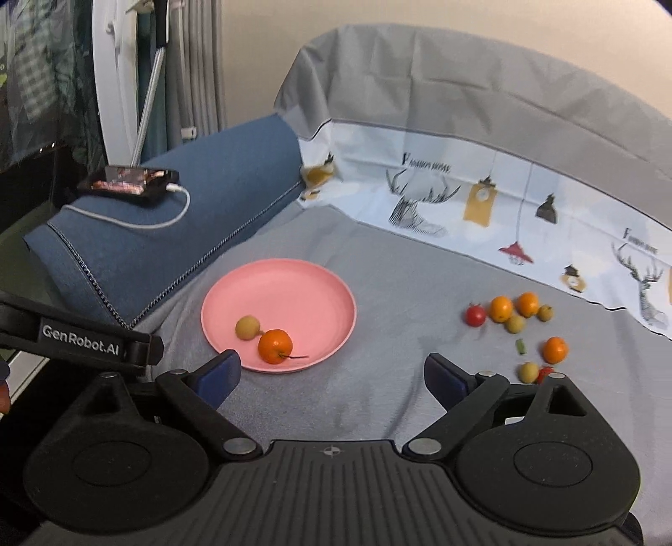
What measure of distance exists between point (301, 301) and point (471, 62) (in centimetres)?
61.4

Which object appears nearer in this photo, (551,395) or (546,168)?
(551,395)

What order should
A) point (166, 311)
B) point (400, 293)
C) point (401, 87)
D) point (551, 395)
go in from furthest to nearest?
point (401, 87)
point (400, 293)
point (166, 311)
point (551, 395)

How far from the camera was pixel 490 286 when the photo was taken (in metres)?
0.487

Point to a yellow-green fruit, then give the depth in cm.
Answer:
(247, 326), 36.8 cm

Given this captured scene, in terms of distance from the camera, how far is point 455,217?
0.634 metres

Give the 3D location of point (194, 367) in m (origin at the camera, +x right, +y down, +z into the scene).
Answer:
(-0.162, 0.100, 0.331)

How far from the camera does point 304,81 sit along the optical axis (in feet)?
2.103

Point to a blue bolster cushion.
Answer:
(177, 235)

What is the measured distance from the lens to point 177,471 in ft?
0.148

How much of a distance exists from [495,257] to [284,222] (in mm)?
414

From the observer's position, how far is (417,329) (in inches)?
16.21

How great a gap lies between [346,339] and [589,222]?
65.3 cm

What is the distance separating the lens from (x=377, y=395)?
33.2 cm

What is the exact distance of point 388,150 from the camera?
2.207ft

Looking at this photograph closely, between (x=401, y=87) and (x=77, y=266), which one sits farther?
(x=401, y=87)

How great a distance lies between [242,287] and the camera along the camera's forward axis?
43.3cm

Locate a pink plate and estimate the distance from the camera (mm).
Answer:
[294, 281], 454 mm

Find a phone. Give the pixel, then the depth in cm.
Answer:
[132,178], 35.3 cm

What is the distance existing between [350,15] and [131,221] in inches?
31.43

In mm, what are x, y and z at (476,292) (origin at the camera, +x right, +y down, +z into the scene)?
(230, 18, 474)

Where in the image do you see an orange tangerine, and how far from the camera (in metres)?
(274, 345), 0.340 metres
